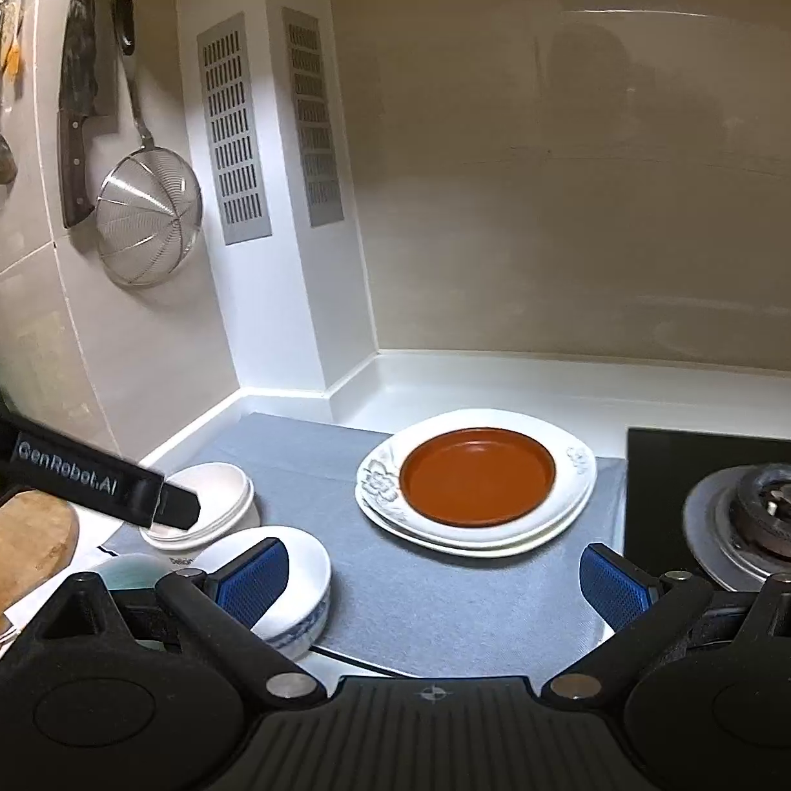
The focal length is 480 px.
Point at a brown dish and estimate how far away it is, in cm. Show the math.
Position in the image: (469, 476)
Opposite edges: (400, 477), (554, 477)
Apparent size = 554 - 400 = 154 px
True size: about 14.4 cm
Distance = focal length * true size / apparent size = 480 * 14.4 / 154 = 44.9 cm
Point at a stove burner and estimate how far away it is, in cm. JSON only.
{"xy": [753, 523], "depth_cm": 31.8}
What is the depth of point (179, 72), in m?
0.399
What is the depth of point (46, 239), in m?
0.322
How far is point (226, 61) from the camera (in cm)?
39.0
